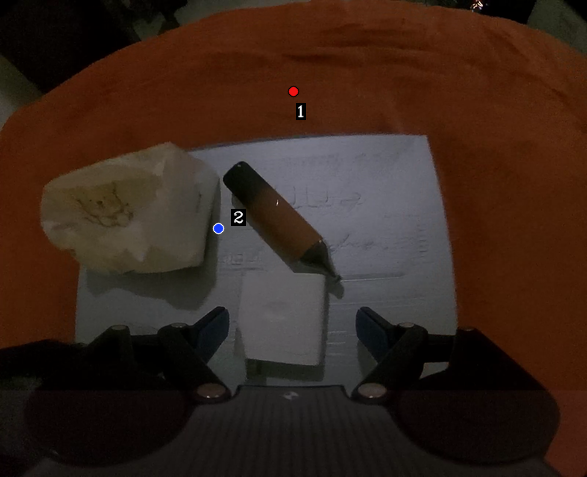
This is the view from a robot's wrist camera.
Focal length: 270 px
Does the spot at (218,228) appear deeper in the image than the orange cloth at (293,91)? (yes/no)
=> no
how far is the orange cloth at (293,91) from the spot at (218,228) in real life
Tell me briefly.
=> 202 mm or so.
